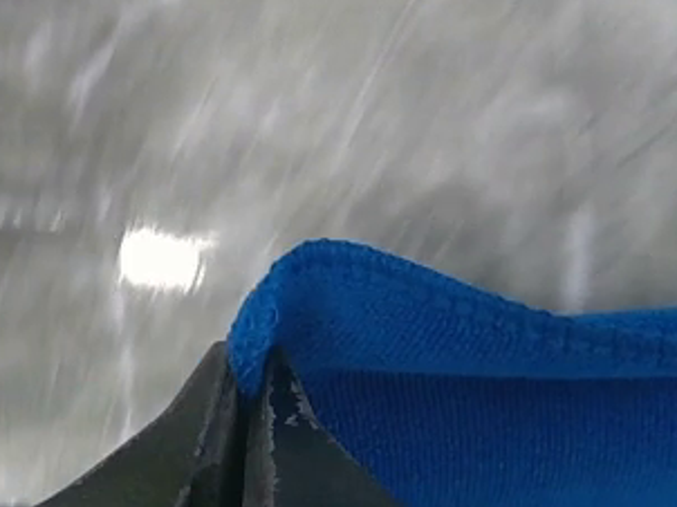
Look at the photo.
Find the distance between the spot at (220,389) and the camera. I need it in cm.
12 cm
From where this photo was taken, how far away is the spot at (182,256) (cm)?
24 cm
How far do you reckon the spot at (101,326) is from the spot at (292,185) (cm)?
6 cm
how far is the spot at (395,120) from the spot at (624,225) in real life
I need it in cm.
7 cm
